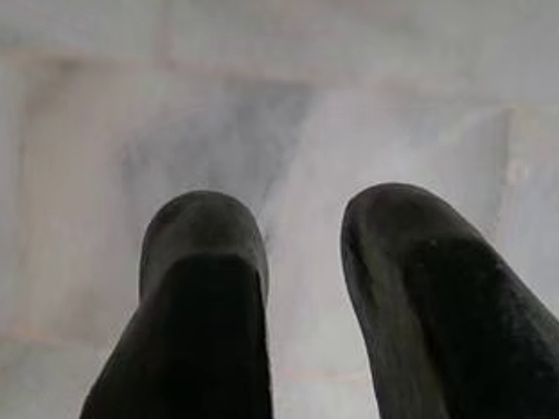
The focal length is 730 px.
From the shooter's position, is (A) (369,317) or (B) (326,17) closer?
(A) (369,317)

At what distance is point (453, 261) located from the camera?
0.07 m

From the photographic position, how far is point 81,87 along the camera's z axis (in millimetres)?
620

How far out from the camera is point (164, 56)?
0.63 m

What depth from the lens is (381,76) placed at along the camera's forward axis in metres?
0.65

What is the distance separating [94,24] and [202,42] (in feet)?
0.33

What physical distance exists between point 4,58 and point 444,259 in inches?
24.41

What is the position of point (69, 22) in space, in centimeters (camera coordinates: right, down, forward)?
(-19.0, -16.8, 62.3)

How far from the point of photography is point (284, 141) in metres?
0.64

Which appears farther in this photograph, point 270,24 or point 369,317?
point 270,24

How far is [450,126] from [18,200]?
1.279 ft

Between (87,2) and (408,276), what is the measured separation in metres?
0.61

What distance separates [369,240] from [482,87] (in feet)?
1.97

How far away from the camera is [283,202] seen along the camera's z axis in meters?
0.64

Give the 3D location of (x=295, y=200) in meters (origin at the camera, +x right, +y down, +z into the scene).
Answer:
(0.013, -0.008, 0.638)

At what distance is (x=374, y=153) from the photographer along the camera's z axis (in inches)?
25.44

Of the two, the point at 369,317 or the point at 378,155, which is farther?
the point at 378,155

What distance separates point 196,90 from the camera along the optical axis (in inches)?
24.74

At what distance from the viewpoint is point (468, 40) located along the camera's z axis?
65.4 cm

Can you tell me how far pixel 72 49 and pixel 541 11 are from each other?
42.5 cm

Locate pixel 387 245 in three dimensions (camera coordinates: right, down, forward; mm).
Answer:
(12, 4, 83)
